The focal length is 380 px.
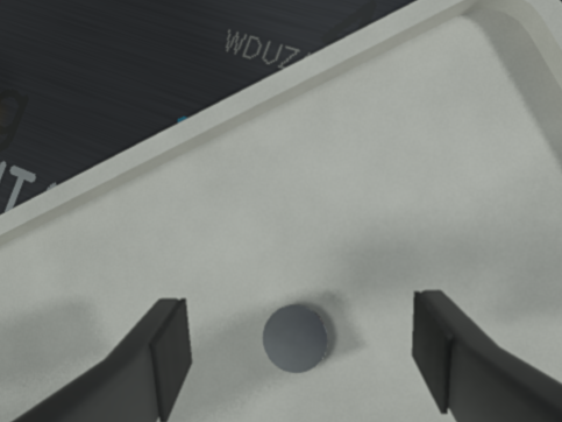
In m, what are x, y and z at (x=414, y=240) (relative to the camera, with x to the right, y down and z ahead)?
(0.048, 0.011, 0.134)

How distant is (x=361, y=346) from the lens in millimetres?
136

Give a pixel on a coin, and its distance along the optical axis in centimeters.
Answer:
(294, 338), 13.9 centimeters

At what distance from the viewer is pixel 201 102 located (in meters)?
0.16

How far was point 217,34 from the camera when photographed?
0.523 ft

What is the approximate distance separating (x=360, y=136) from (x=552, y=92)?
68 millimetres

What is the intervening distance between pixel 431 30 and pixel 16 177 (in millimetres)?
185

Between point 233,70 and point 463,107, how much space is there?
91 mm

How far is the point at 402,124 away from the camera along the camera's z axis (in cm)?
13.8

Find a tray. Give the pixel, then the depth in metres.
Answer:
[343, 227], 0.140 metres

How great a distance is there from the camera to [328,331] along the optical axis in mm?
139

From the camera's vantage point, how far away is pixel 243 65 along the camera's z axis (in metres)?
0.16

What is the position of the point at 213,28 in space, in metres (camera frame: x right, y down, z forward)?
(-0.028, -0.077, 0.160)

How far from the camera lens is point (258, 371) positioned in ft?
0.47

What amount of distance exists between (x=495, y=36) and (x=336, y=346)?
0.13 metres

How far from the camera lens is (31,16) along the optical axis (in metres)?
0.18
